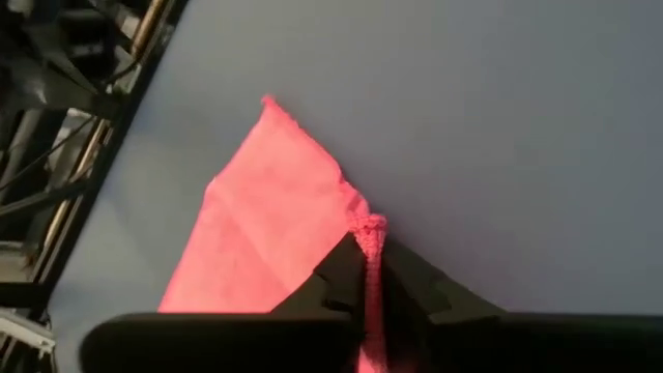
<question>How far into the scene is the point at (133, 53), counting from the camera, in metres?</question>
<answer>0.54 m.</answer>
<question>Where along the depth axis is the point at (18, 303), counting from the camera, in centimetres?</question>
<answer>55 cm.</answer>
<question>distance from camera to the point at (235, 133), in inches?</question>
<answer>13 in.</answer>
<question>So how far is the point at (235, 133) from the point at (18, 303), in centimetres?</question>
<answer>53 cm.</answer>
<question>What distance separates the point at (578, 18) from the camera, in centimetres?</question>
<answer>18 cm.</answer>
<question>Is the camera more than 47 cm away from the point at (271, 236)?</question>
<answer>Nope.</answer>
